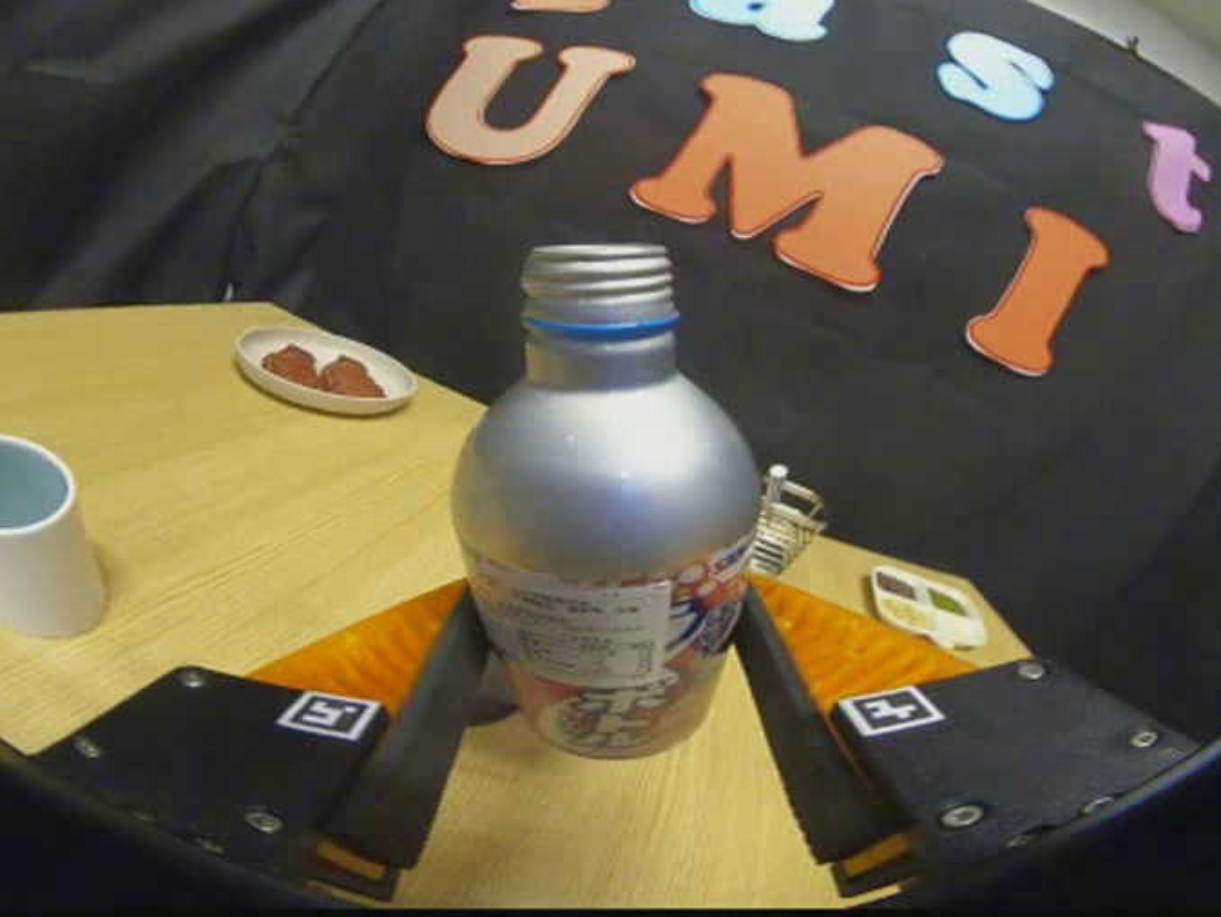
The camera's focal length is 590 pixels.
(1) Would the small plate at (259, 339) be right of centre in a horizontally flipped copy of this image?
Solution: yes
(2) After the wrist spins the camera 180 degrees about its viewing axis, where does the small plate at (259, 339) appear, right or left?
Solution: right
